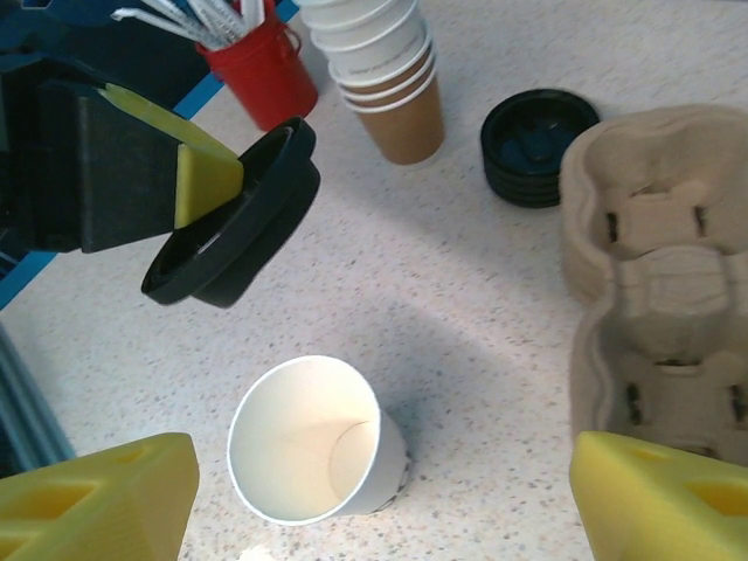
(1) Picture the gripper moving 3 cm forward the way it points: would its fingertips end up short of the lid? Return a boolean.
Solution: true
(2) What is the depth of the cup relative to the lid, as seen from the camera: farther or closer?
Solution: farther
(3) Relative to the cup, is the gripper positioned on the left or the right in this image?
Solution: right
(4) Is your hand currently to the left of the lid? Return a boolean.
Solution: false
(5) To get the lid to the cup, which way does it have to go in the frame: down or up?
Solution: down
